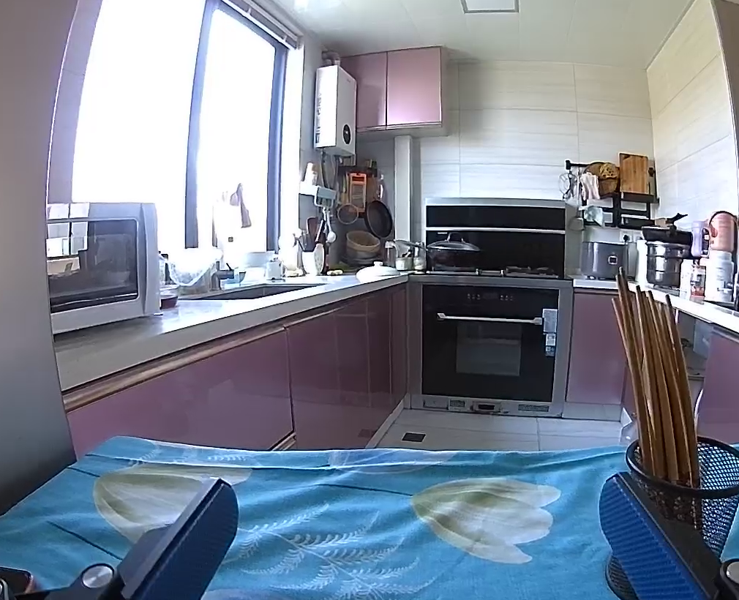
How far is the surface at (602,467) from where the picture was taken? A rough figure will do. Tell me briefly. Its depth is about 0.38 m.
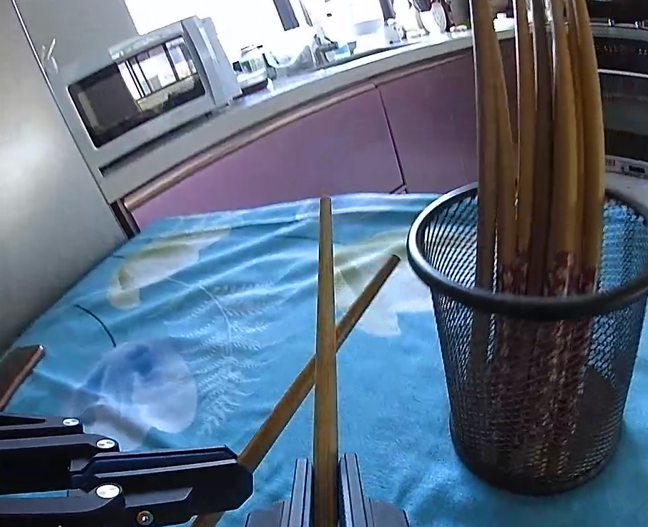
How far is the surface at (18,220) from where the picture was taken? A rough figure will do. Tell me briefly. Its depth is about 0.50 m.
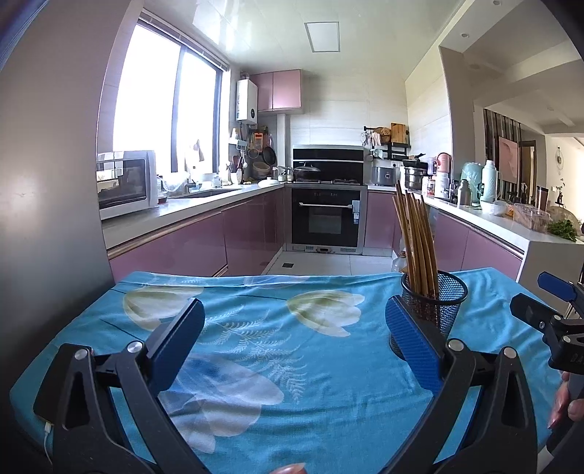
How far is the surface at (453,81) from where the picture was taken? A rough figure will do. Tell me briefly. Its depth is about 1.20 m.
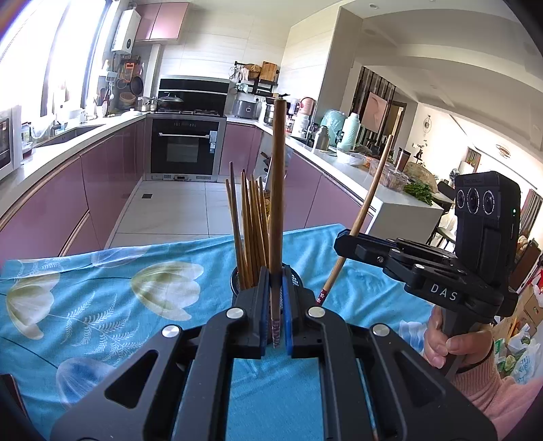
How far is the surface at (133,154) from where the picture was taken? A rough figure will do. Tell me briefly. Its depth is about 1.62 m.
